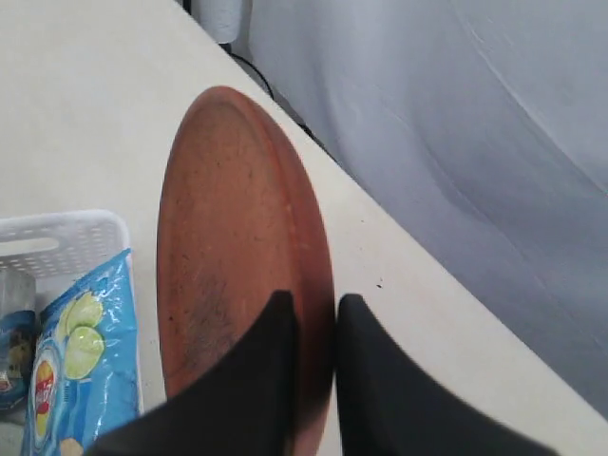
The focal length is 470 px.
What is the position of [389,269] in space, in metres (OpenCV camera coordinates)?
(0.077, 0.054, 0.416)

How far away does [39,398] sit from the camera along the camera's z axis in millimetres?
263

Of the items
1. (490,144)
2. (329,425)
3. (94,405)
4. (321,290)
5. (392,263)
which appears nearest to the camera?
(321,290)

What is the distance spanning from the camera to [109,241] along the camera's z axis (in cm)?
32.2

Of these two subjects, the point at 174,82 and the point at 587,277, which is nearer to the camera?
the point at 174,82

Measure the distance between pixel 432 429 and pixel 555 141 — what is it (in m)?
0.635

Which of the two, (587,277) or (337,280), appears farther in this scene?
(587,277)

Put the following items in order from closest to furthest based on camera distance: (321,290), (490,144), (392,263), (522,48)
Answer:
(321,290) < (392,263) < (522,48) < (490,144)

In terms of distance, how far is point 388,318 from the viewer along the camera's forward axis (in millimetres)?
398

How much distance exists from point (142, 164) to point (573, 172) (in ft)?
1.718

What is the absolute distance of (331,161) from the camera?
17.83 inches

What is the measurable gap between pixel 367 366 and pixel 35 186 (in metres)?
0.387

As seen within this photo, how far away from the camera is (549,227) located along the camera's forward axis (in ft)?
2.210

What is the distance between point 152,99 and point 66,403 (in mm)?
287

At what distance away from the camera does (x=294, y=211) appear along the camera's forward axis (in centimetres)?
11.1

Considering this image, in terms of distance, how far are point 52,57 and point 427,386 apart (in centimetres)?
47.9

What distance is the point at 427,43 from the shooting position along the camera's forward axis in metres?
0.693

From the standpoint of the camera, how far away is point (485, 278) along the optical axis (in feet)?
2.735

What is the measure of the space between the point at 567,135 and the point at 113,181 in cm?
53.1

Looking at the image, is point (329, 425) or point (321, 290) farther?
point (329, 425)

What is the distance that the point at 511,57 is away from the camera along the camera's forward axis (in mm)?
608

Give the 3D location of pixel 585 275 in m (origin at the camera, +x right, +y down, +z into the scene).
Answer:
(0.397, 0.093, 0.666)

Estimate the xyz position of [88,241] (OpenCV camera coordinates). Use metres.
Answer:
(-0.144, 0.022, 0.316)
